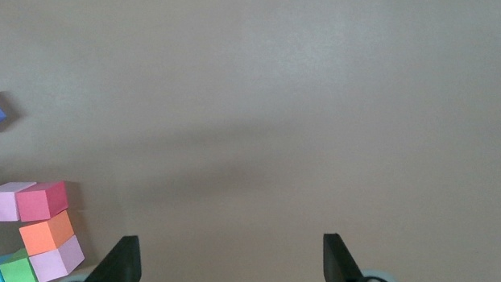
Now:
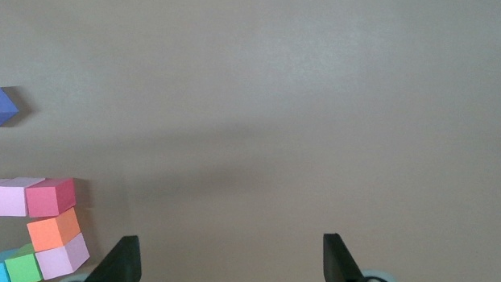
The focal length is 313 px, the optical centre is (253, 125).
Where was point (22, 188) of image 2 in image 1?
[12, 193]
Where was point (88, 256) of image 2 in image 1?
[83, 258]
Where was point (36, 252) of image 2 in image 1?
[30, 256]
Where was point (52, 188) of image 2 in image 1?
[43, 192]
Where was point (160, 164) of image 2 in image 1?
[150, 164]
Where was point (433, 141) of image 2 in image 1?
[423, 129]
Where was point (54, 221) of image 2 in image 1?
[46, 224]
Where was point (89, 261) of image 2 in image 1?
[84, 263]
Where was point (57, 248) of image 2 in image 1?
[51, 251]
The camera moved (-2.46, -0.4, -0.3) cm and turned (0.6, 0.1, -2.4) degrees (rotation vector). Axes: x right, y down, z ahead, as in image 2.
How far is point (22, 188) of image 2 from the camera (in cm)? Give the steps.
Match in image 1: (12, 193)
Lens distortion: small
With the camera's turn undone = (12, 193) rotated by (-0.6, -0.1, 2.4) degrees = (8, 186)
Disparity in x = 8 - 22 = -14 px
Pixels from centre = 8 - 253 = -245 px
Depth = (focal length * move right - pixels from centre * move ahead) / disparity = (313 * (-2.46) - (-245) * (-0.3)) / (-14) = (-769.98 - 73.5) / (-14) = -843.48 / (-14) = 60.2 cm
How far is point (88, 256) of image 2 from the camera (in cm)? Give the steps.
Match in image 1: (83, 258)
Lens distortion: small
With the camera's turn undone = (83, 258) rotated by (-0.6, -0.1, 2.4) degrees = (76, 255)
Disparity in x = 76 - 88 = -12 px
Pixels from centre = 76 - 253 = -177 px
Depth = (focal length * move right - pixels from centre * move ahead) / disparity = (313 * (-2.46) - (-177) * (-0.3)) / (-12) = (-769.98 - 53.1) / (-12) = -823.08 / (-12) = 68.6 cm
